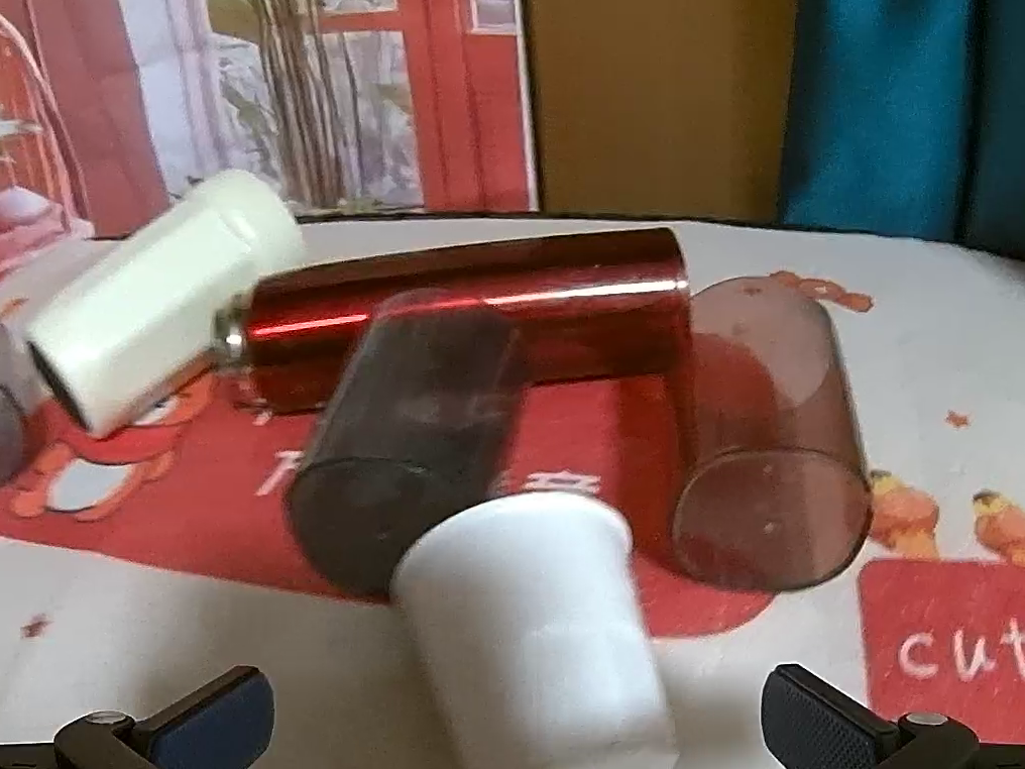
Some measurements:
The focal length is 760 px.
If the robot turns its camera a little to the right, does the brownish translucent tumbler at (771,455) move toward the middle of the view? -> yes
Suppose a fan blew on the brownish translucent tumbler at (771,455) from the side that faces away from the centre of the picture. Which way would it get pushed, left or right? -> left
From the camera's view, which way should the dark smoky tumbler at (408,445) be slid if it is meant to get closer to the glossy red metal bottle at (603,312) sideways: left or right? -> right
Using top-left origin pixel coordinates, which of the brownish translucent tumbler at (771,455) or the glossy red metal bottle at (603,312) has the minimum vertical coordinate? -> the glossy red metal bottle
If the picture were rotated 90 degrees clockwise, would the glossy red metal bottle at (603,312) appear above or below the dark smoky tumbler at (408,445)? -> below
